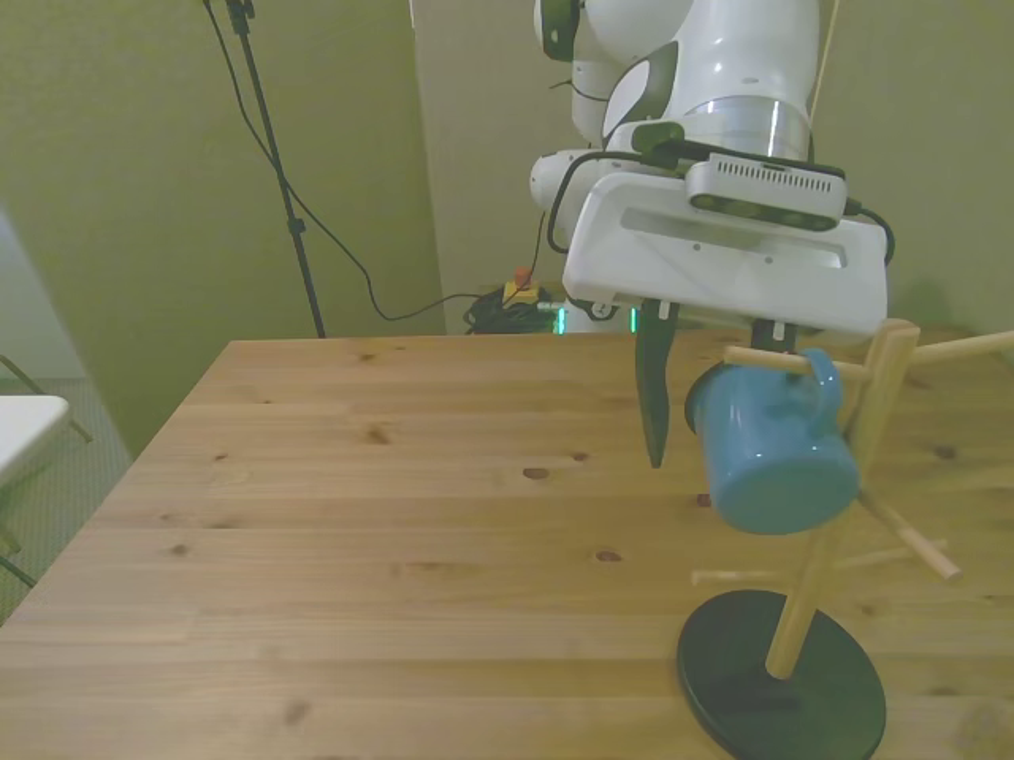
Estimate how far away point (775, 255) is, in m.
0.386
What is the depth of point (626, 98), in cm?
49.2
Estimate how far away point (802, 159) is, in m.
0.386
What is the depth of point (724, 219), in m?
0.394
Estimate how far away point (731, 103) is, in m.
0.384
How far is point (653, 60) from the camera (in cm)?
45.9
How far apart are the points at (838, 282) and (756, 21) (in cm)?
17.3
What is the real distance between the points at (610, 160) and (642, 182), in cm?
2.8
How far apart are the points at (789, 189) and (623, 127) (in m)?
0.112
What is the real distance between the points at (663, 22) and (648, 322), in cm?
38.8
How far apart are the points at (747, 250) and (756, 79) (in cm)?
10.5
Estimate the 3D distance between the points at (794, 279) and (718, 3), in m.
0.193
